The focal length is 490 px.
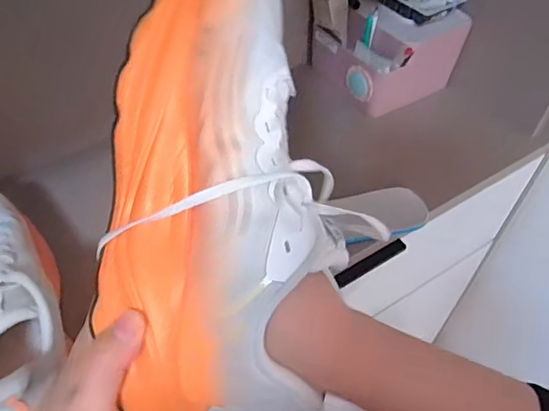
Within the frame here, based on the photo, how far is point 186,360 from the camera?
0.251 m

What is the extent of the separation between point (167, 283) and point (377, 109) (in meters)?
0.487

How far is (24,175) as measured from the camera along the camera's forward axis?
22.60 inches

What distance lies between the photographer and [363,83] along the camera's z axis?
63.6 centimetres

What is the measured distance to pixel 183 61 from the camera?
0.815 ft

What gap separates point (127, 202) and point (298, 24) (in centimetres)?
51.3

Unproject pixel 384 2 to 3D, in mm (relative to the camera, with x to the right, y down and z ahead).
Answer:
(144, -268, 655)

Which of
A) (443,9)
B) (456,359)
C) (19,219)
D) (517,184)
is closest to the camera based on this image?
(456,359)

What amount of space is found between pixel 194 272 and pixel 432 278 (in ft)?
1.906

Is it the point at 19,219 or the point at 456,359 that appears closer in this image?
the point at 456,359

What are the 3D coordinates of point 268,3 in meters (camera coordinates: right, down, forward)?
(-0.004, -0.110, 0.269)

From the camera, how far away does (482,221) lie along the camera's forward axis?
29.00 inches

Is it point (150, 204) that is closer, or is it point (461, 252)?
point (150, 204)

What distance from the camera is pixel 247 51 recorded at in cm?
25.6

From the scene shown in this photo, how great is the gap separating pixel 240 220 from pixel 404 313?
0.593 metres

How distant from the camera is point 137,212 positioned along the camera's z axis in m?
0.261

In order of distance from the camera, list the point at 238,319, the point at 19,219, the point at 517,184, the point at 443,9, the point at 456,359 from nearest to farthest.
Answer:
the point at 238,319 → the point at 456,359 → the point at 19,219 → the point at 443,9 → the point at 517,184

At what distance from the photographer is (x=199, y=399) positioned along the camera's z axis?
26.3 cm

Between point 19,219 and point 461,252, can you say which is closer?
point 19,219

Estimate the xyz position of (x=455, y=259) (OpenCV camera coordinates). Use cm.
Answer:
(27.6, 8.3, 76.3)

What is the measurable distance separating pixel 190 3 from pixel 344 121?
1.477ft

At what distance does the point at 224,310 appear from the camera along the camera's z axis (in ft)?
0.797

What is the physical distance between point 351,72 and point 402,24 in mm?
88
